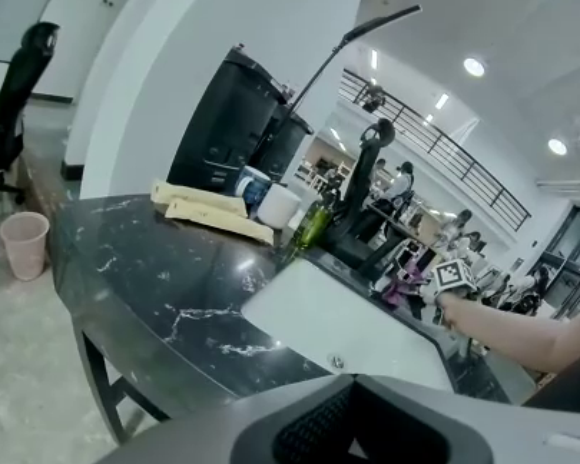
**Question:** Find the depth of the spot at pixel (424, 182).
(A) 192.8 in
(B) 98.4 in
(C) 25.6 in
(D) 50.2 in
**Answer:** (A)

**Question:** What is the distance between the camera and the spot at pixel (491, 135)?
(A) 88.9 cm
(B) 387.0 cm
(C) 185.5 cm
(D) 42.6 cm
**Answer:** (B)

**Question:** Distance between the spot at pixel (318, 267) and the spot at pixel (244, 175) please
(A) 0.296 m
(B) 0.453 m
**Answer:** (A)

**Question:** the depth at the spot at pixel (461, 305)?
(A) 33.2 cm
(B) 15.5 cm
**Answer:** (A)

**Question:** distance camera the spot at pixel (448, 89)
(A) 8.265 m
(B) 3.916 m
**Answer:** (B)

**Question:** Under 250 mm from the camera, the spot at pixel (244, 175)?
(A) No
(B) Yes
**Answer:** (A)

